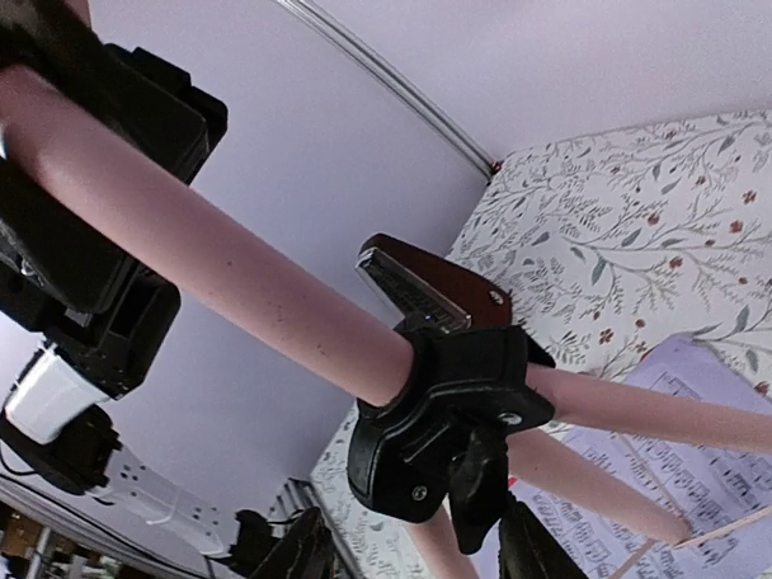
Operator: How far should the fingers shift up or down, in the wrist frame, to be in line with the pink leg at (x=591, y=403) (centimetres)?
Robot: 2.3 centimetres up.
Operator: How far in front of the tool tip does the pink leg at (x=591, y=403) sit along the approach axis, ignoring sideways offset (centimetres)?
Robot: 1.6 centimetres.
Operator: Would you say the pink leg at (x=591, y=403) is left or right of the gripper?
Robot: Right.
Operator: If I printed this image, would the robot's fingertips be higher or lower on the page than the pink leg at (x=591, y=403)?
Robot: Lower.
